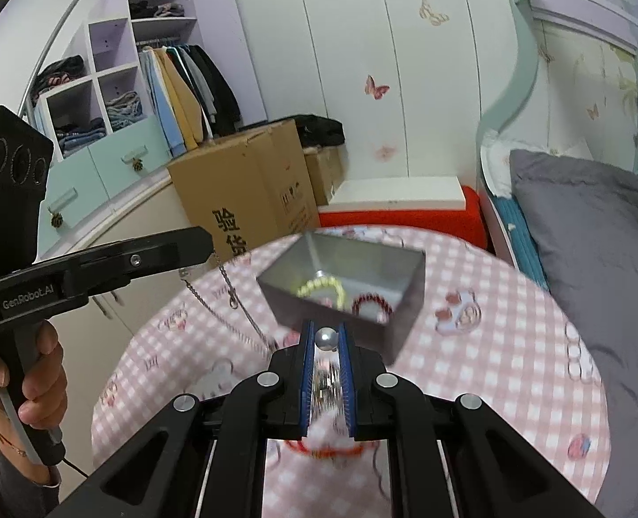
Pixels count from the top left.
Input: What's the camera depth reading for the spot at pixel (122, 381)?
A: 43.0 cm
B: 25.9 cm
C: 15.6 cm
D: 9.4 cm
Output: B
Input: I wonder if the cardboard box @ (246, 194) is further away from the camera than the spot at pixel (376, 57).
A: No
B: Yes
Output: A
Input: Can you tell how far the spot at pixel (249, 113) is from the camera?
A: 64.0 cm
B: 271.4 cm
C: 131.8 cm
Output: C
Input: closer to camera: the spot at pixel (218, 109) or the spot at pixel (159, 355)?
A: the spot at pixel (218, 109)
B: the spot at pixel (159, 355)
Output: B
